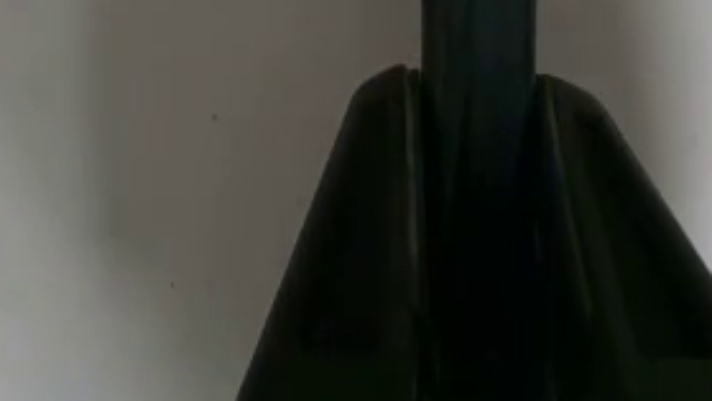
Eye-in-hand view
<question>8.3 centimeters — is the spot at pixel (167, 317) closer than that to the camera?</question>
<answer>no</answer>
